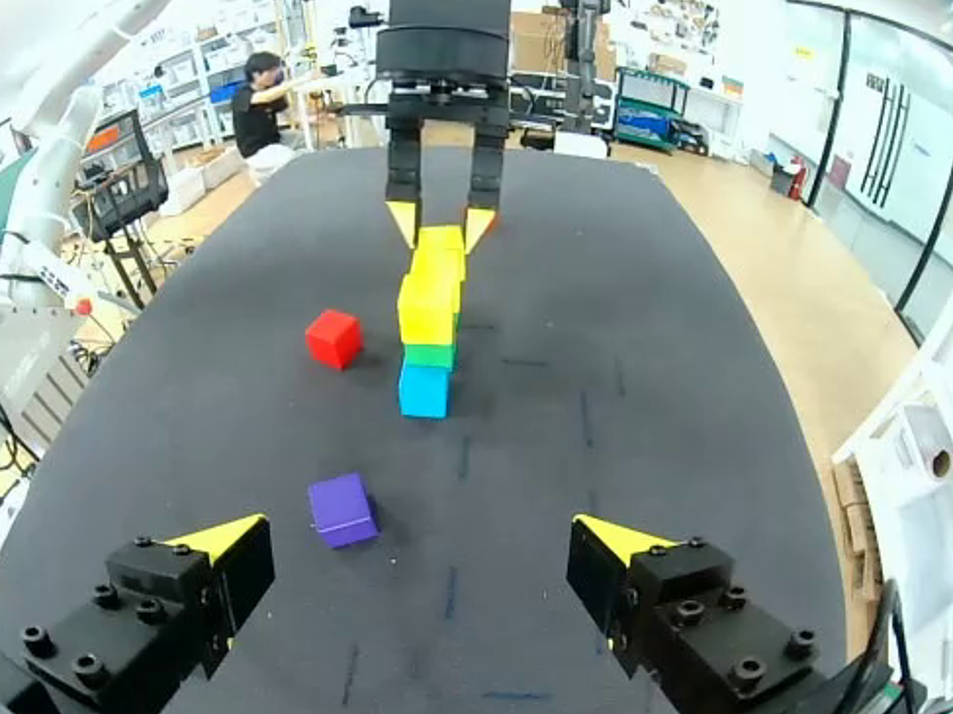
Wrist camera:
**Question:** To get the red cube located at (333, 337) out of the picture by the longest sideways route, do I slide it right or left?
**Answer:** right

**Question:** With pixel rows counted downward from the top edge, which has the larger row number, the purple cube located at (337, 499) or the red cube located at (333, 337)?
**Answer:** the purple cube

